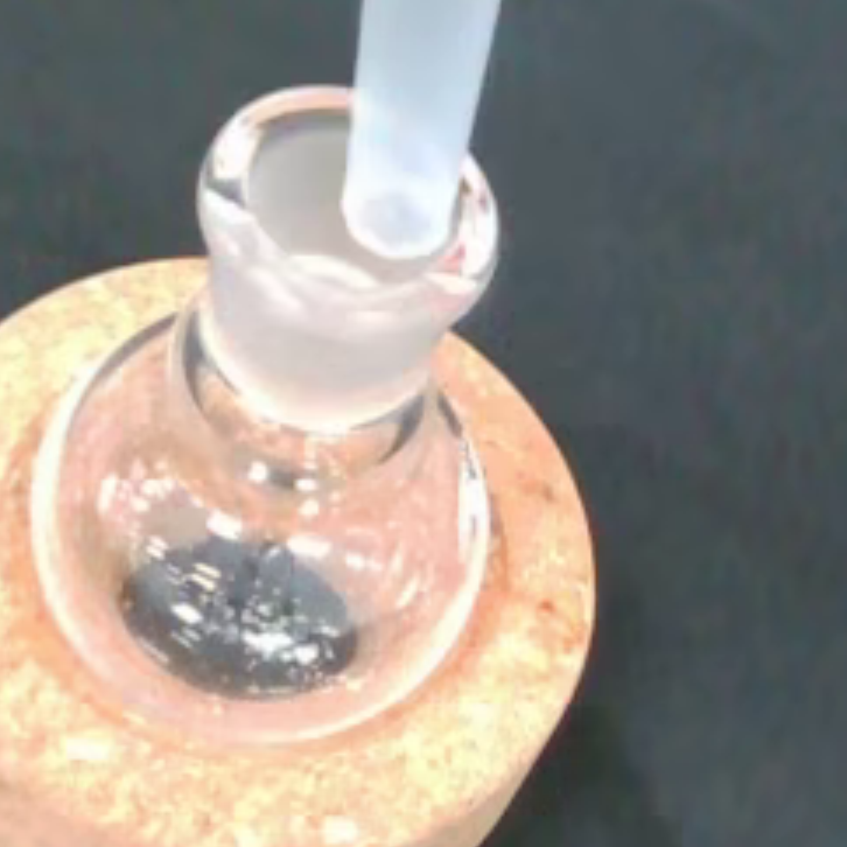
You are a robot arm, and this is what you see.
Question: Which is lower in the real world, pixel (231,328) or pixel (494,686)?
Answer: pixel (494,686)

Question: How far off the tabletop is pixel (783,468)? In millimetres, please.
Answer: 0

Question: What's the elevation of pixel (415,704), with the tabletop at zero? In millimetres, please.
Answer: 30

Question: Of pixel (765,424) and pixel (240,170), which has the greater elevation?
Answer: pixel (240,170)

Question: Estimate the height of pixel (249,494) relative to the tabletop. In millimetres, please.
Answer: 51

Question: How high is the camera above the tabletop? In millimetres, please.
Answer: 244

